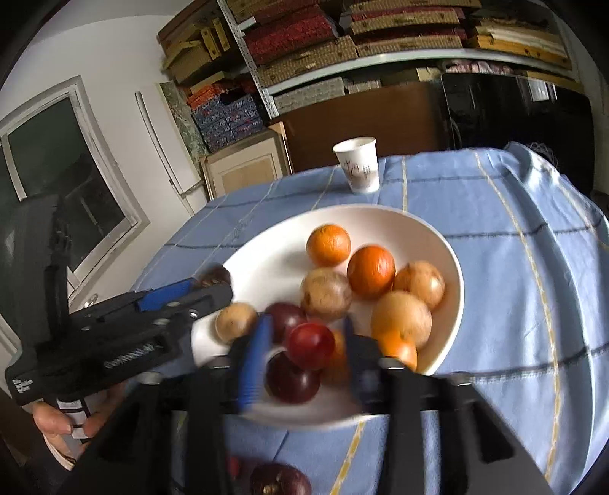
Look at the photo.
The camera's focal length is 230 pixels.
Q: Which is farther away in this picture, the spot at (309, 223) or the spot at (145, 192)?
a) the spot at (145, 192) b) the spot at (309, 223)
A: a
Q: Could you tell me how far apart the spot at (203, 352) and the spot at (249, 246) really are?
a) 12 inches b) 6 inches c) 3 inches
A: b
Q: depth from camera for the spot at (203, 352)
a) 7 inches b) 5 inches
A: a
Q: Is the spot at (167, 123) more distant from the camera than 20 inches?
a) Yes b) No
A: a
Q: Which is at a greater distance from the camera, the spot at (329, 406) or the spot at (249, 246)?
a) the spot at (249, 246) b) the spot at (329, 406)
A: a
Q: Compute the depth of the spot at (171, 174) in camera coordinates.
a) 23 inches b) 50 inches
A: b
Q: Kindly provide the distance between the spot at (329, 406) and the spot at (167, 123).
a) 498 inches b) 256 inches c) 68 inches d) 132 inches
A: c
